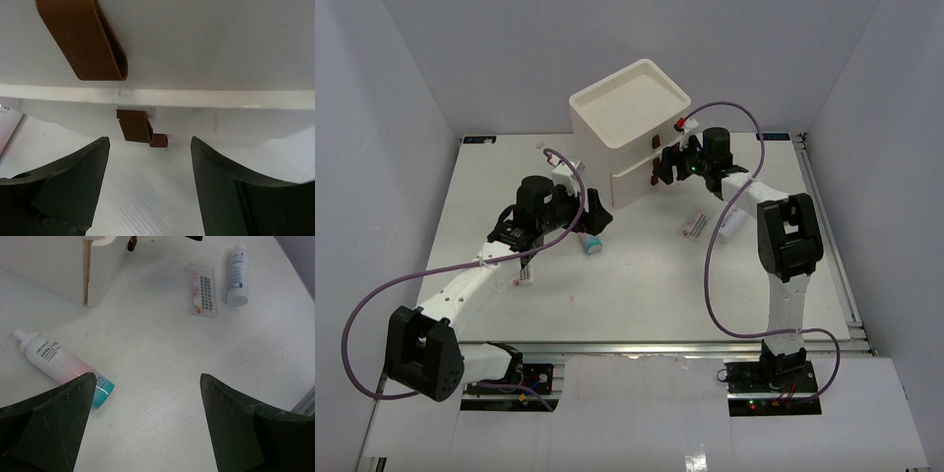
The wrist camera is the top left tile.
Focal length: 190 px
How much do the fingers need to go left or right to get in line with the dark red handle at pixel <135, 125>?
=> left 0.4 inches
